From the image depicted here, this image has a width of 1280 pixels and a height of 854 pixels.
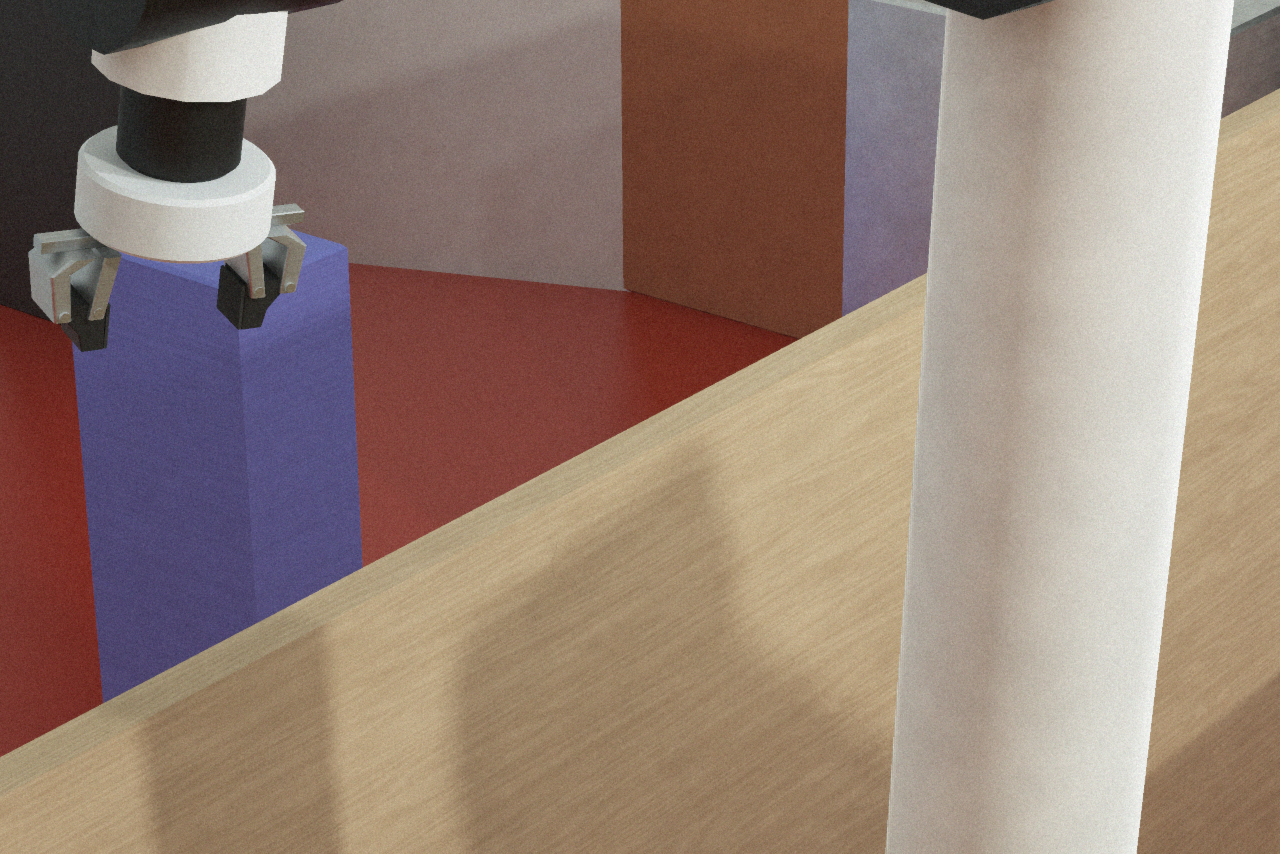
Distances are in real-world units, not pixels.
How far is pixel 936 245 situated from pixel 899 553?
1.948 feet

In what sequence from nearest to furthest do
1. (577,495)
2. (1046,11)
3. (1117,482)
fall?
(1046,11), (1117,482), (577,495)

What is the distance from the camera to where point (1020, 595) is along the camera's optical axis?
926 mm

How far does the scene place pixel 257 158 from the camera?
52.89 inches

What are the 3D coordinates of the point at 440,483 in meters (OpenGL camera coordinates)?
(-0.225, -0.064, -3.599)

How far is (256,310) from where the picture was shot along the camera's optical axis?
137.7cm

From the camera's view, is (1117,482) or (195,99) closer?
(1117,482)

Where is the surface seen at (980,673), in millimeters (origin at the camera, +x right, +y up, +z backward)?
(100, -73, -942)

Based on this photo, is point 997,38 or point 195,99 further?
point 195,99

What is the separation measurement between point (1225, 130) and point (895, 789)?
0.76 metres

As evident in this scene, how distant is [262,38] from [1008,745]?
491 millimetres

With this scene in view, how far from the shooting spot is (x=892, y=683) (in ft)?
4.97

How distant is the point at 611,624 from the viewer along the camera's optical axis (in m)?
1.32

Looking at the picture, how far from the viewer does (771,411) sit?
1372 millimetres

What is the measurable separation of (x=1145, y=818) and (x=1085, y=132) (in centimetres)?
98.2

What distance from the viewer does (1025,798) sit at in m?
0.96

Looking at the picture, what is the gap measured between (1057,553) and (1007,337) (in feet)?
0.22

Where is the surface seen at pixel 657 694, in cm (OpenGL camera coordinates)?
(0.7, -11.4, -135.7)

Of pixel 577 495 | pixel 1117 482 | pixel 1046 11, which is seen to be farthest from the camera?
pixel 577 495

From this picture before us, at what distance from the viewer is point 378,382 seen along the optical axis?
12.674 ft

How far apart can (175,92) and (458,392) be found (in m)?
2.56

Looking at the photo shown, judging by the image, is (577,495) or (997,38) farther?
(577,495)

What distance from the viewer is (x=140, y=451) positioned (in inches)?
105.19
